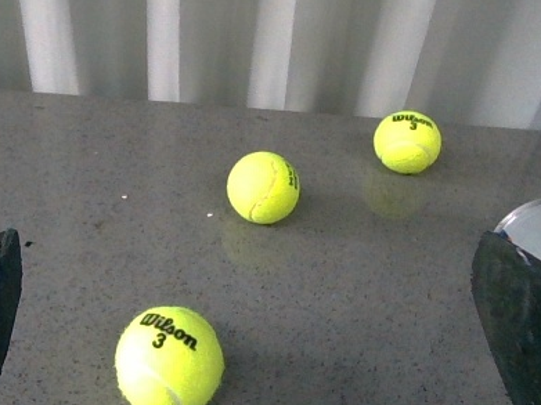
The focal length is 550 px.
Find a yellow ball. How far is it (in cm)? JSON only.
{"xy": [406, 137], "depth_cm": 56.9}
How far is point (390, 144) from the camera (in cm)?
58.0
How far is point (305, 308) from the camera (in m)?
0.43
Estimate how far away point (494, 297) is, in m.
0.09
